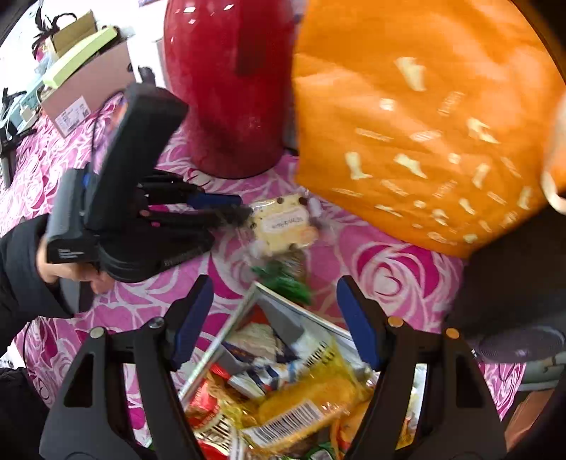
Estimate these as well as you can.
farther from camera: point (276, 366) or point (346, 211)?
point (346, 211)
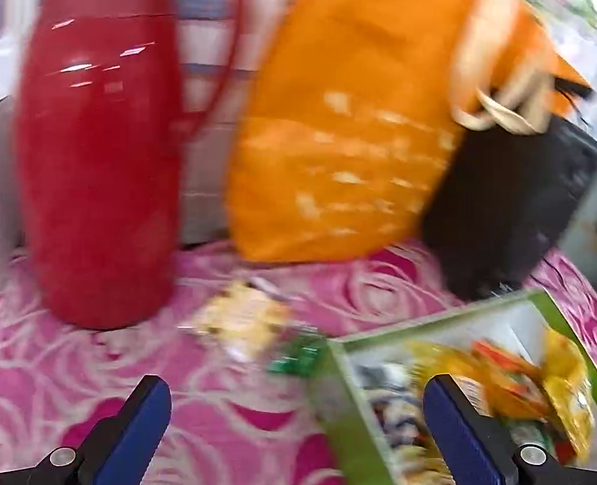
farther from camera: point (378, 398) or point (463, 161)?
point (463, 161)
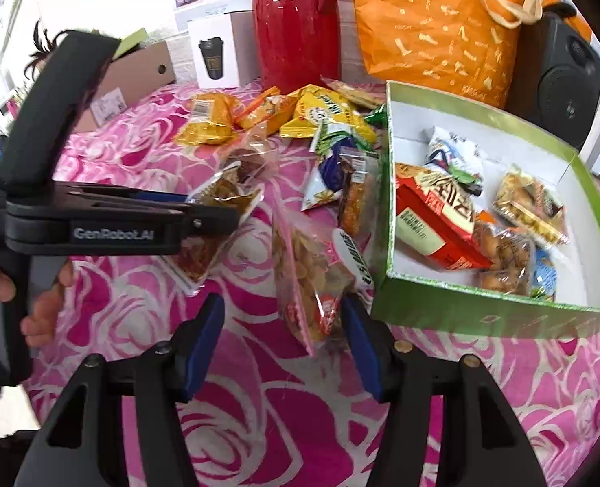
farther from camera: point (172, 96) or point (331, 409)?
point (172, 96)
